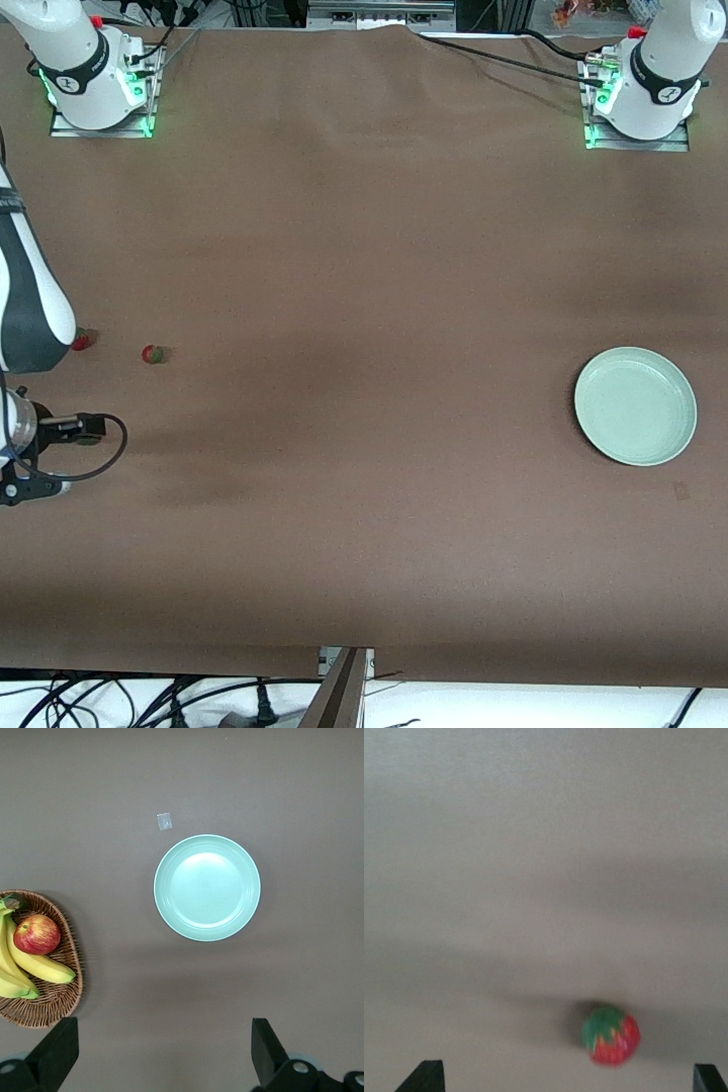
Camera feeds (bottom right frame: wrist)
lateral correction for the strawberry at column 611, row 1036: right
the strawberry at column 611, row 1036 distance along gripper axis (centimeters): 6.0
